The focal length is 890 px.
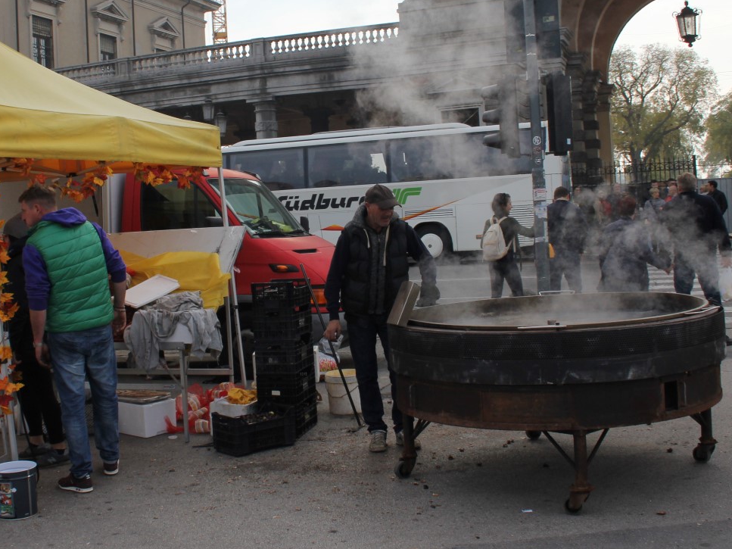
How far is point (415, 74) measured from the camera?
2456 cm

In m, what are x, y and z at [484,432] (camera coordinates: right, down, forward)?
(0.85, 1.14, 6.57)

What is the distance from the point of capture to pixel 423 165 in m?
19.7

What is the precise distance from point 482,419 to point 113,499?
224 cm

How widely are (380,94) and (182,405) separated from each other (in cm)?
2295

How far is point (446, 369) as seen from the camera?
4924 mm

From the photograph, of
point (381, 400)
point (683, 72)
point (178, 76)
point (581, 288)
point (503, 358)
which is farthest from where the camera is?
point (683, 72)

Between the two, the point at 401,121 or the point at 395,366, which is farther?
the point at 401,121

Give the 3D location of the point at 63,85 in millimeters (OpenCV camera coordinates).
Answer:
(-2392, -1488, 6783)

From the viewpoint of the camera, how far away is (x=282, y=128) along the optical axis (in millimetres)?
36097

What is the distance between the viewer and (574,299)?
6605 millimetres

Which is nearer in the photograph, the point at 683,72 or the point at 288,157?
the point at 288,157

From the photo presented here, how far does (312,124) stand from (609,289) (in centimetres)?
2655

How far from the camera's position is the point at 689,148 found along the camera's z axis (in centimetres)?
7799

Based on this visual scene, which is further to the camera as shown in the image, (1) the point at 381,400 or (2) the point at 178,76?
(2) the point at 178,76

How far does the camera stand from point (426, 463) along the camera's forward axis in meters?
5.81

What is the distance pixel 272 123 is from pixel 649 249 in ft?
76.5

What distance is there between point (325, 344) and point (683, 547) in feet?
16.1

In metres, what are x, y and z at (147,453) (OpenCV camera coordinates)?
(-1.56, 1.28, 6.30)

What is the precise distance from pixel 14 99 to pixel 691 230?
6.65 meters

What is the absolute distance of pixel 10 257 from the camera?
607 centimetres

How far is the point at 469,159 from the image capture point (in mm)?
19708

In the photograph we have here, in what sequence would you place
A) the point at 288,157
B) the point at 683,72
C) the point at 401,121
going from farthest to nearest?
the point at 683,72 > the point at 401,121 > the point at 288,157
